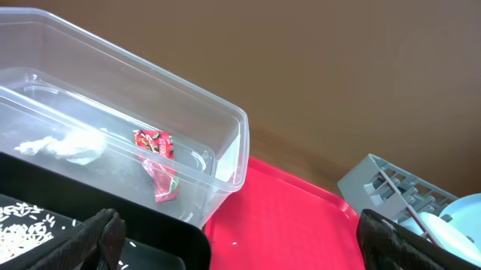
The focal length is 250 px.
wrist-cam fingertip alignment to the black tray at [173, 247] = left 6.8 cm / down 13.9 cm
TCP to the black tray at [173, 247] along tool axis = 10.0 cm
